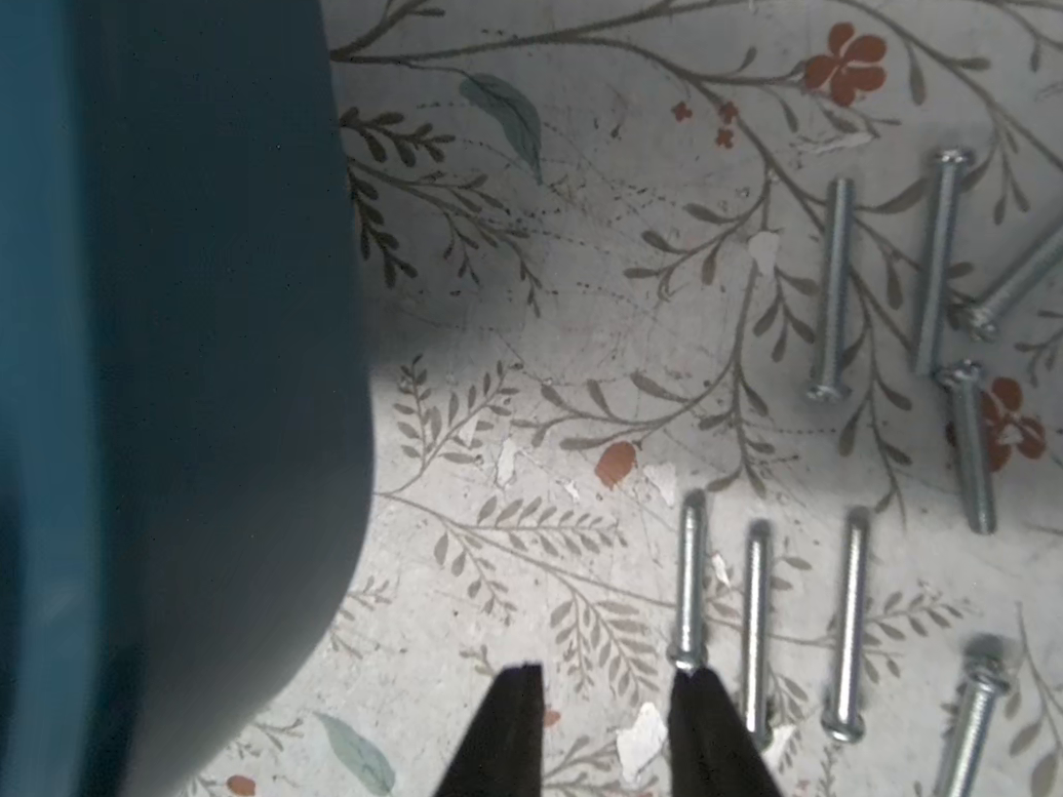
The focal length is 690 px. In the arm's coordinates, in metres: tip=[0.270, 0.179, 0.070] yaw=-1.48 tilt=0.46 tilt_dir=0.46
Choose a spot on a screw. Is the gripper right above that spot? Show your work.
Screw: pixel (843, 726)
Spot straight below the gripper: (670, 541)
Offset right in the image ≈ 0.038 m
Offset up in the image ≈ -0.034 m
Image right, in the arm's axes = (cos(yaw), sin(yaw)) = (cos(-1.48), sin(-1.48)) = (0.091, -0.996)
Image up, in the arm's axes = (-sin(yaw), cos(yaw)) = (0.996, 0.091)
Move = offset right * image right + offset up * image up = 0.038 * (0.091, -0.996) + (-0.034) * (0.996, 0.091) = (-0.030, -0.041) m
Goal = tip + move = (0.270, 0.179) + (-0.030, -0.041) = (0.240, 0.138) m
Distance to move = sqrt((-0.030)^2 + (-0.041)^2) = 0.051 m
Lined up (within 0.02 m)? 0.051 >= 0.02, so no
